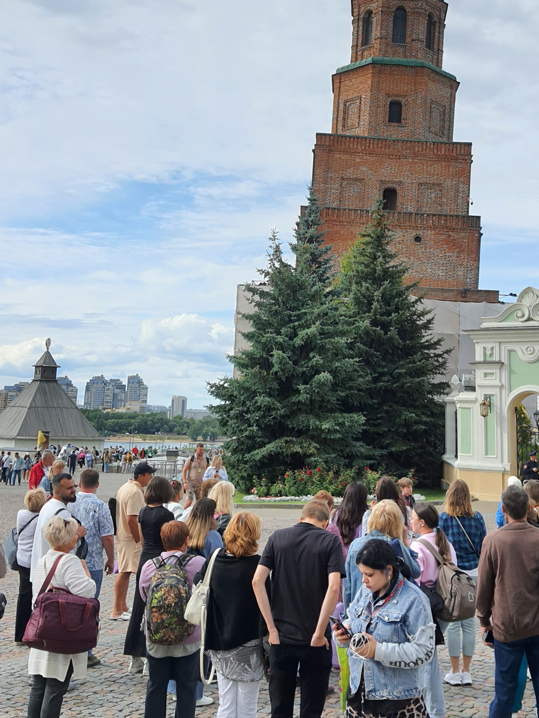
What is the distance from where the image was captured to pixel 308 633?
514cm

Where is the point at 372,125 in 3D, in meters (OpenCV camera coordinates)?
(5.52, -12.55, 43.89)

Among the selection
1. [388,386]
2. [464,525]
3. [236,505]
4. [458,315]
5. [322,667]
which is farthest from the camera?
[458,315]

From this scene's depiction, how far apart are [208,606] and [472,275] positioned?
39.1m

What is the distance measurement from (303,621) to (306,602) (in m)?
0.11

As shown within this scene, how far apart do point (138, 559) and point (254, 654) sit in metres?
4.08

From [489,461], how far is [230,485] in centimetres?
1732

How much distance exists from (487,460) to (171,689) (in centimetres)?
1794

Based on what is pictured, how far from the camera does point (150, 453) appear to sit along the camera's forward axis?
4520 centimetres

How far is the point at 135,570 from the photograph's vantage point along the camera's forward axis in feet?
31.7

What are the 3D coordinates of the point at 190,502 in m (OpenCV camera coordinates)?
(-1.11, 2.00, 12.18)

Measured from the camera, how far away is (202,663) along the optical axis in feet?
19.4

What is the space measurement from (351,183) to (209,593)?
1569 inches

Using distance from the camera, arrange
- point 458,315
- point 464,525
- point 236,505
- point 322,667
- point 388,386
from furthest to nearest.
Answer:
point 458,315
point 388,386
point 236,505
point 464,525
point 322,667

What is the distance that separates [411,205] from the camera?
43.5 m

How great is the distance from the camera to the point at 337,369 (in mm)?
25264

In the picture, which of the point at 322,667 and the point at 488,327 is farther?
the point at 488,327

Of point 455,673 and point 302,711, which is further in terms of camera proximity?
point 455,673

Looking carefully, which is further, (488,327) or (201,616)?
(488,327)

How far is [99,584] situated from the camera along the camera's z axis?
8792 mm

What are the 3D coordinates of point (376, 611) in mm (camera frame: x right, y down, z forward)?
(564, 1320, 4529)

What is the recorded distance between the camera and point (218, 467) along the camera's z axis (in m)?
15.8

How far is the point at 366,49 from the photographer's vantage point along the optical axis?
44.9 meters
